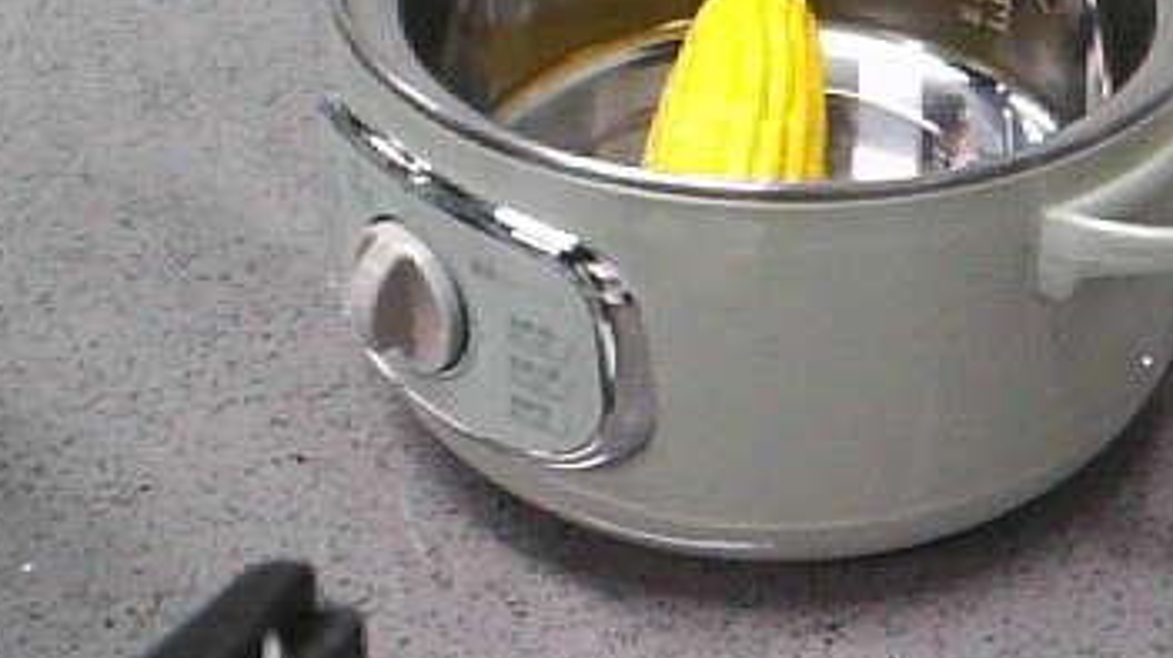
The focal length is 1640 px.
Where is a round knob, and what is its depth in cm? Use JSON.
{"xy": [402, 302], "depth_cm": 39.2}
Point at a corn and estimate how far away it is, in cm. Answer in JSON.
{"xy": [736, 111], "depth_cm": 44.6}
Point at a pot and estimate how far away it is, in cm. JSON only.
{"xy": [870, 355], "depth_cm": 37.2}
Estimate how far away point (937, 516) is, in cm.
41.0
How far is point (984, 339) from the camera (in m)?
0.379
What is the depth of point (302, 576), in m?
0.111
